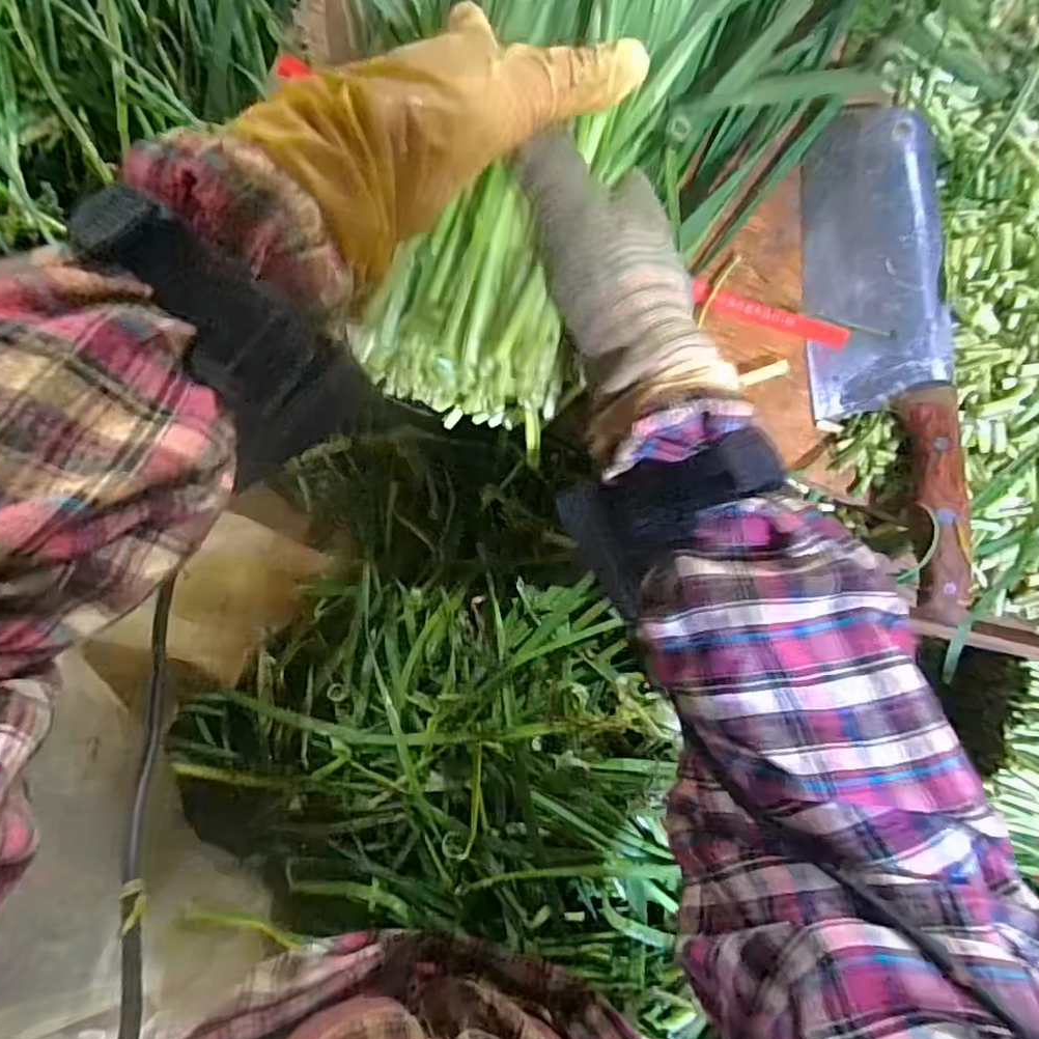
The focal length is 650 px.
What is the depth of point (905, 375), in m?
0.365
